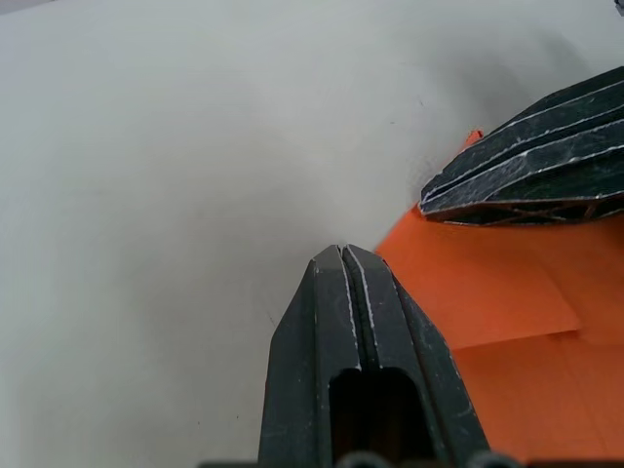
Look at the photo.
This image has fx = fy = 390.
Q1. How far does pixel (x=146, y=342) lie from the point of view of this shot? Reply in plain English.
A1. From where the picture was taken, pixel (x=146, y=342) is about 3.6 in away.

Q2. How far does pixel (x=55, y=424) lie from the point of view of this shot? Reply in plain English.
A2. From where the picture was taken, pixel (x=55, y=424) is about 3.2 in away.

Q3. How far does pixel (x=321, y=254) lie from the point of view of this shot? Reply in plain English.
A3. From where the picture was taken, pixel (x=321, y=254) is about 3.3 in away.

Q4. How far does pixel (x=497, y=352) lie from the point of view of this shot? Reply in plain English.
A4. From where the picture was taken, pixel (x=497, y=352) is about 3.7 in away.

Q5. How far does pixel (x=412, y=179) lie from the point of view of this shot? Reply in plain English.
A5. From where the picture was taken, pixel (x=412, y=179) is about 4.7 in away.

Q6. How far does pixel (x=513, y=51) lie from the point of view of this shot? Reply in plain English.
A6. From where the picture was taken, pixel (x=513, y=51) is about 6.1 in away.

